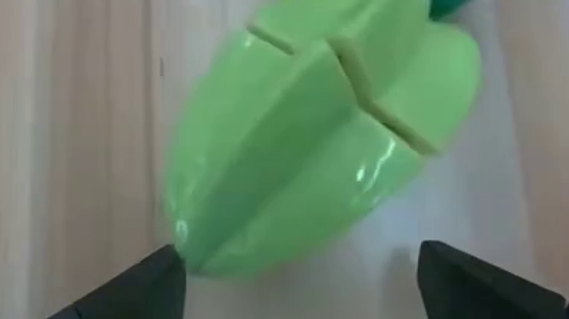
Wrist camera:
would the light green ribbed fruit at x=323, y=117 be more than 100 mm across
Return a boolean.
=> false
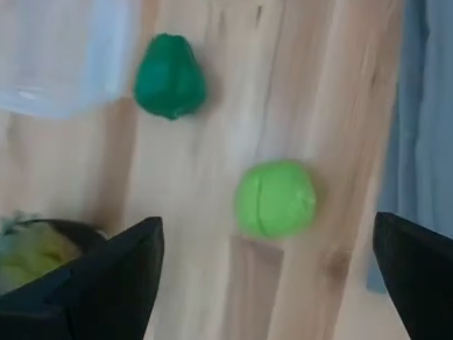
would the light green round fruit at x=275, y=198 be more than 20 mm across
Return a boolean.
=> true
